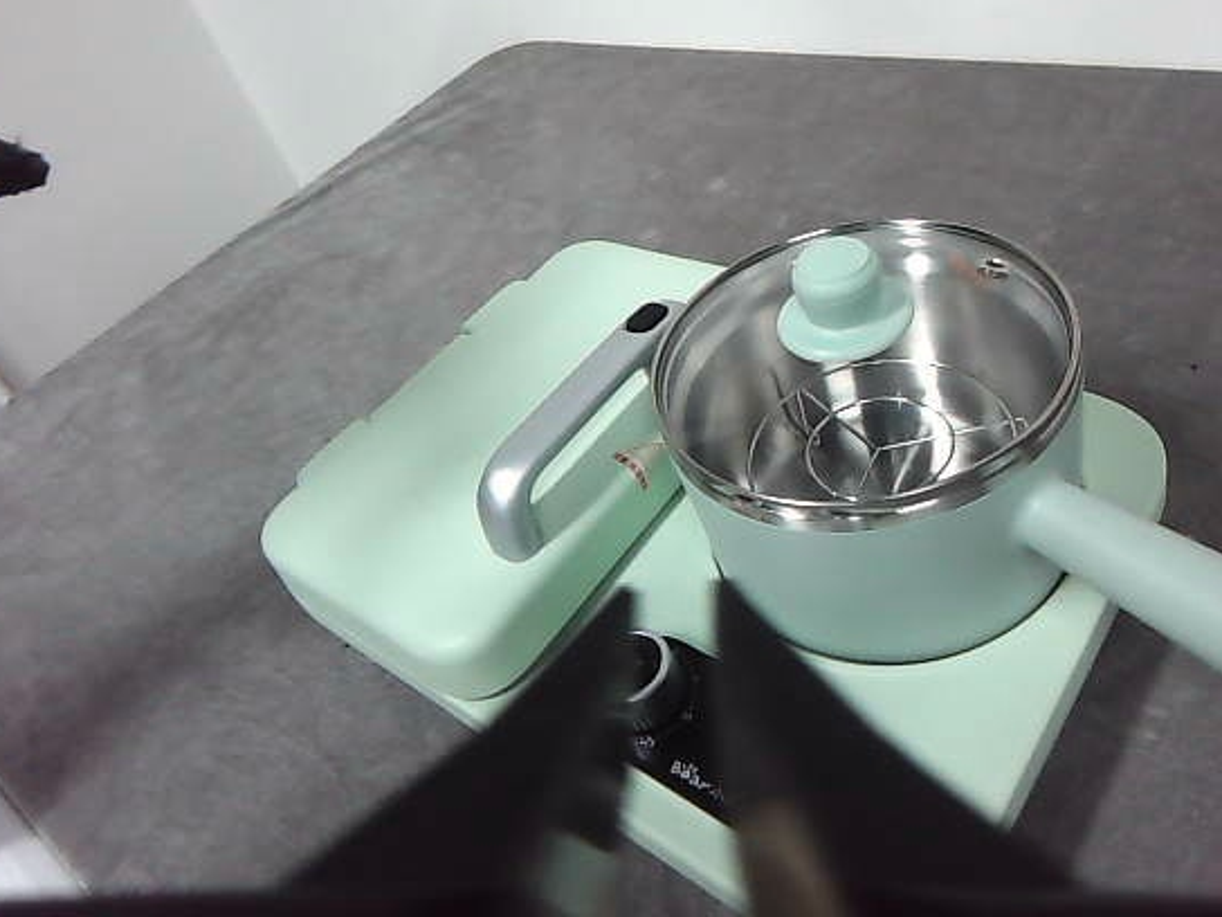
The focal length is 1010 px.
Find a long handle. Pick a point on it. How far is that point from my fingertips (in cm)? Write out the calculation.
Where the fingertips would meet: pixel (677, 617), depth ≈ 12.3 cm
Long handle: pixel (1157, 569), depth ≈ 30.6 cm
Ahead = object depth - fingertip depth = 30.6 - 12.3 = 18.3 cm
Right of the fingertips ≈ 14.6 cm
Down from the fingertips ≈ 2.9 cm
Distance = √(ahead² + right² + down²) = √(18.3² + 14.6² + 2.9²) = 23.6 cm
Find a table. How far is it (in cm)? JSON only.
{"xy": [203, 425], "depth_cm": 72.4}
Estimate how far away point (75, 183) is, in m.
1.41
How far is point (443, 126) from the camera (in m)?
1.00
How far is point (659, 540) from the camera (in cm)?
45.6
